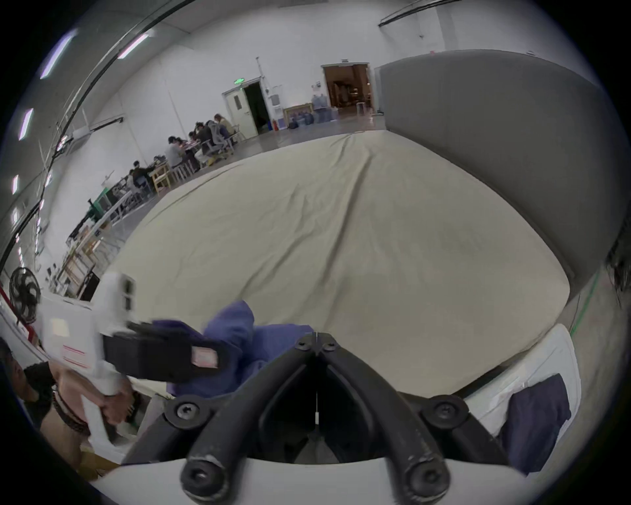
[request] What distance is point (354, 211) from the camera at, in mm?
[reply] Approximately 475 mm
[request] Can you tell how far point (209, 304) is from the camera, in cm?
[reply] Approximately 35.7 cm
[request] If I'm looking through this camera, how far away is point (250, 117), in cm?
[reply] Approximately 527.1 cm
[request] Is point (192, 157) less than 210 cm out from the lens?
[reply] Nope
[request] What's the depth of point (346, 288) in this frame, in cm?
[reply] Approximately 32.3 cm
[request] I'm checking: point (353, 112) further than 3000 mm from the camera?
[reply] Yep
